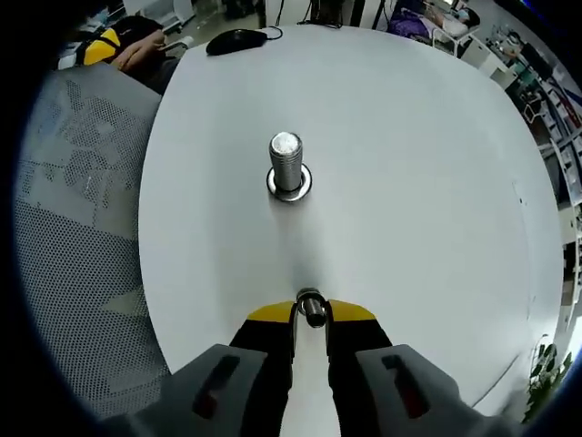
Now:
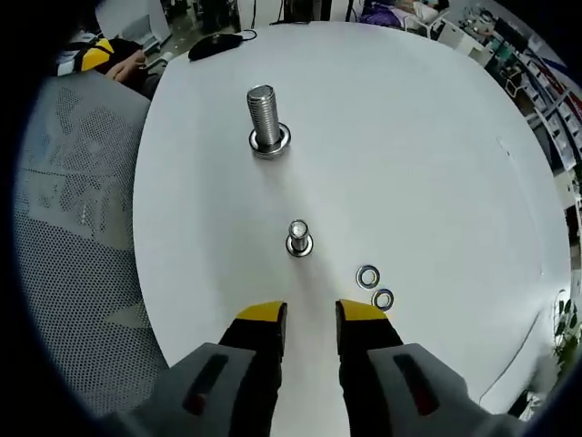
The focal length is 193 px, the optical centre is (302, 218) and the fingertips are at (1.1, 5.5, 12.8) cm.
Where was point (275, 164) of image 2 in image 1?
[292, 208]
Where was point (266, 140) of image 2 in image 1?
[286, 187]
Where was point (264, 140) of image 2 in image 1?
[283, 186]
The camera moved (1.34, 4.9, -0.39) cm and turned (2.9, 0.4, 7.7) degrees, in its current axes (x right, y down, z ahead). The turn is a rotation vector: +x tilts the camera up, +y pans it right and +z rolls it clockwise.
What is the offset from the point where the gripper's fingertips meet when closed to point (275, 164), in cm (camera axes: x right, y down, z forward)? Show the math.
Match in image 1: (292, 208)
Lens distortion: small
Corrected for the turn = (292, 208) rotated by (-2.9, -0.4, -7.7) degrees = (290, 219)
Parallax in y = 219 - 164 = 55 px
Pixels from centre = 219 - 218 = 1 px
Depth = (focal length * move down - pixels from centre * move ahead) / parallax = (193 * 4.9 - 1 * (-0.39)) / 55 = (945.7 - (-0.39)) / 55 = 946.09 / 55 = 17.2 cm
Right of the camera: about -2.5 cm
Down from the camera: about -5.0 cm
From the fingertips = (right, down, depth) - fingertips = (-2.5, -5.0, 17.2) - (1.1, 5.5, 12.8) = (-3.6, -10.5, 4.4) cm
Between the fingers? no
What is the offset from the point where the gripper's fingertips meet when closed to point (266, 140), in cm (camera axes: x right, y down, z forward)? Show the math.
Match in image 1: (286, 187)
Lens distortion: too large to triangulate
Depth: about 14.6 cm
Right of the camera: about -2.9 cm
Down from the camera: about -6.3 cm
From the fingertips = (right, down, depth) - fingertips = (-2.9, -6.3, 14.6) - (1.1, 5.5, 12.8) = (-4.0, -11.8, 1.8) cm
Between the fingers? no
